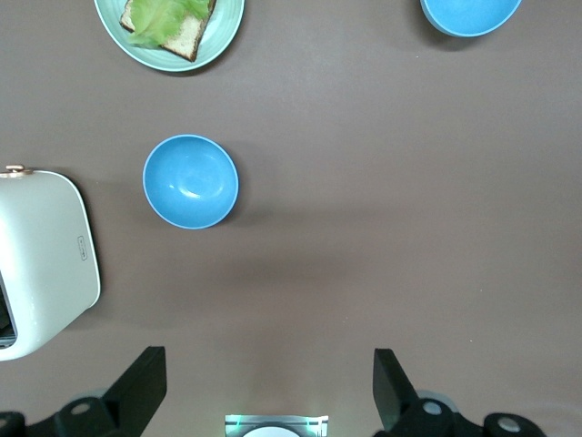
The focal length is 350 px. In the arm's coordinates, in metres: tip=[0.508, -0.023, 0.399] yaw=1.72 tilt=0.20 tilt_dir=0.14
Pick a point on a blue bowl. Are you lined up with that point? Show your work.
Blue bowl: at (191, 177)
Going straight down, the gripper lands at: (287, 188)
Gap right in the picture ≈ -0.144 m
Gap up in the picture ≈ 0.023 m
Picture right, in the arm's axes = (cos(yaw), sin(yaw)) = (cos(1.72), sin(1.72)) = (-0.149, 0.989)
Picture up, in the arm's axes = (-sin(yaw), cos(yaw)) = (-0.989, -0.149)
Move = gap right · picture right + gap up · picture up = -0.144 · (-0.149, 0.989) + 0.023 · (-0.989, -0.149) = (-0.001, -0.146) m
Goal = tip + move = (0.508, -0.023) + (-0.001, -0.146) = (0.507, -0.169) m
Length of the move = √((-0.001)² + (-0.146)²) = 0.146 m
Lined up (within 0.02 m)? 0.146 ≥ 0.02, so no
